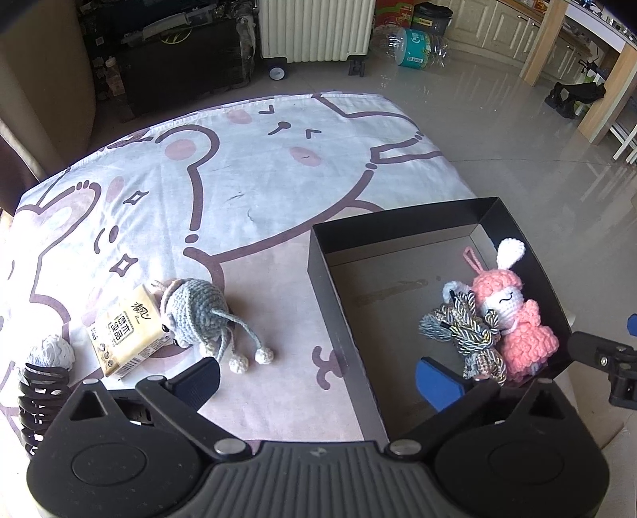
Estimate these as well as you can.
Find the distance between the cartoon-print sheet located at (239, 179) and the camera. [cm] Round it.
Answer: 32 cm
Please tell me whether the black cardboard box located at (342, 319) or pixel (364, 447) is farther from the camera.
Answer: the black cardboard box located at (342, 319)
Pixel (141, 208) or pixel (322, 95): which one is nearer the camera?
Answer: pixel (141, 208)
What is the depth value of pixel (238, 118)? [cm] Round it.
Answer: 37 cm
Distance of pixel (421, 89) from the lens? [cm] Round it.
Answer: 80 cm
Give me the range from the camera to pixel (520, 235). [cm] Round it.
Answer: 23 cm
